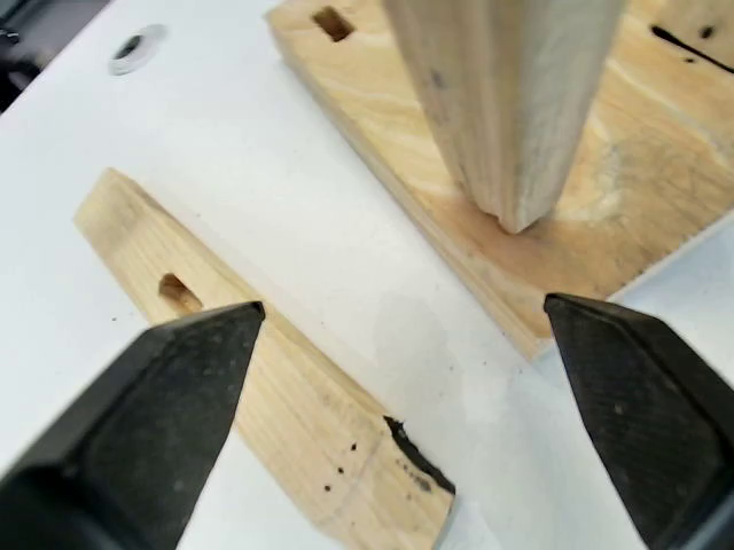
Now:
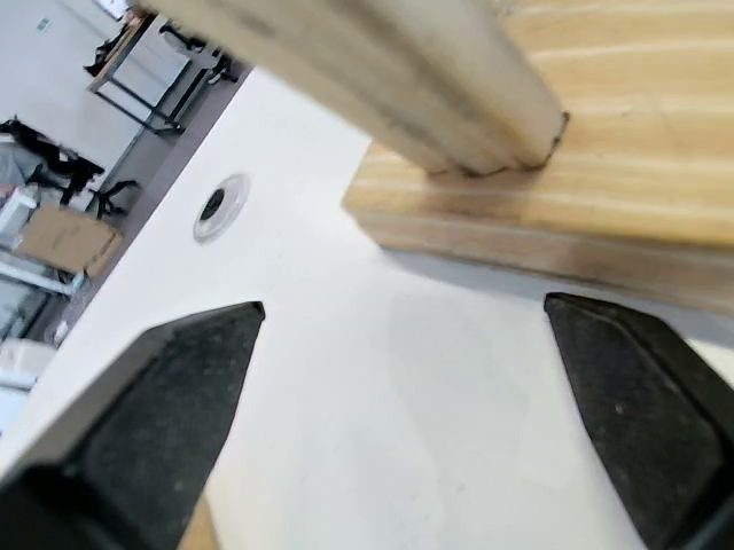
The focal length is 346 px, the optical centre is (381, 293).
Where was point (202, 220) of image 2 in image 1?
[116, 59]
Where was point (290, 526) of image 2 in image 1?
[220, 200]
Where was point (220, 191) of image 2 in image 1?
[137, 37]
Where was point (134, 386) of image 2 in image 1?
on the gripper
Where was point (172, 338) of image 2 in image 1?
on the gripper
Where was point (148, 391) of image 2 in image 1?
on the gripper
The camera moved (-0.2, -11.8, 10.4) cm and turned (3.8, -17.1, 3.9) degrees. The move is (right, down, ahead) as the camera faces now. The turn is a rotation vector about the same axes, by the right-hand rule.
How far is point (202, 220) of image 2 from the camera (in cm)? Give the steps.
Same point in image 1: (116, 59)
Lens distortion: small
With the camera's turn undone = (116, 59) rotated by (-3.8, 17.1, -3.9) degrees = (248, 135)
Shift in y = 135 - 220 = -85 px
Pixels from centre = 135 - 293 = -158 px
Depth = (focal length · move down - pixels from centre · move ahead) / shift = (346 · (-11.8) - (-158) · 10.4) / (-85) = (-4082.8 - (-1643.2)) / (-85) = -2439.6 / (-85) = 28.7 cm
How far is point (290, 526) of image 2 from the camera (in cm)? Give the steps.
Same point in image 1: (220, 200)
Lens distortion: small
With the camera's turn undone = (220, 200) rotated by (-3.8, 17.1, -3.9) degrees = (330, 238)
Shift in y = 238 - 526 = -288 px
Pixels from centre = 238 - 293 = -55 px
Depth = (focal length · move down - pixels from centre · move ahead) / shift = (346 · (-11.8) - (-55) · 10.4) / (-288) = (-4082.8 - (-572)) / (-288) = -3510.8 / (-288) = 12.2 cm
